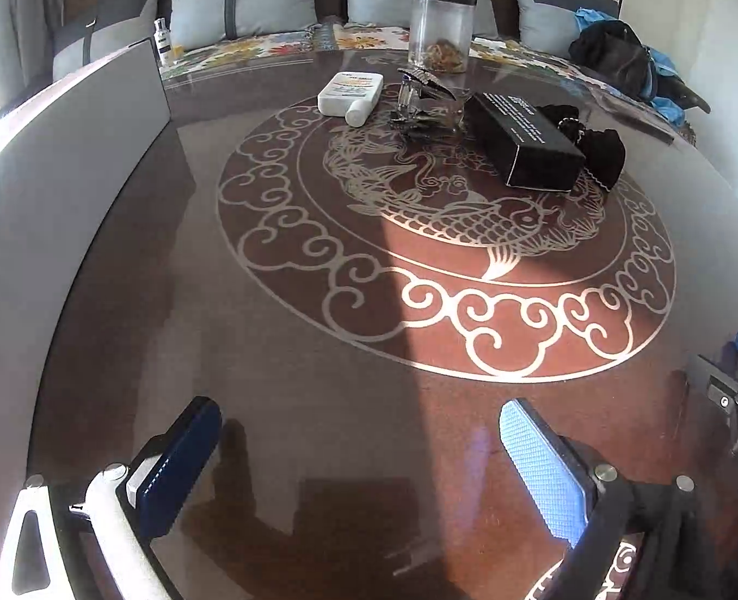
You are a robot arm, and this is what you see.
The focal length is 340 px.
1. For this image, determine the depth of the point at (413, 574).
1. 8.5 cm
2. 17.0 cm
1. 8.5 cm
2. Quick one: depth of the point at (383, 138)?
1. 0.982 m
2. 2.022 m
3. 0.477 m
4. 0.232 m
4. 0.232 m
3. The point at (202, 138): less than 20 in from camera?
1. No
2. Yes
2. Yes
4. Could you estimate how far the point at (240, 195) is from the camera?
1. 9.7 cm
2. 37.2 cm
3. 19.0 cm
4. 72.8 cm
3. 19.0 cm
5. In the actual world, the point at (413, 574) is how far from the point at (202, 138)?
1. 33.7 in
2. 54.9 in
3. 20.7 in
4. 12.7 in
4. 12.7 in
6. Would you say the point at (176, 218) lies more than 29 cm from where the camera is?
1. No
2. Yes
1. No
